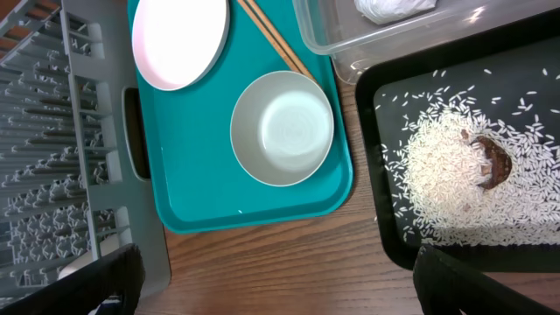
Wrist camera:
the teal tray at x=211, y=198 side-to-side offset from the jaws (millimeters; use signs: + is left)	95
finger-to-black tray at x=529, y=258 gap (millimeters)	254
forward distance from fingertips along the gripper's pointing direction to the teal tray at x=211, y=198 (millimeters)	268
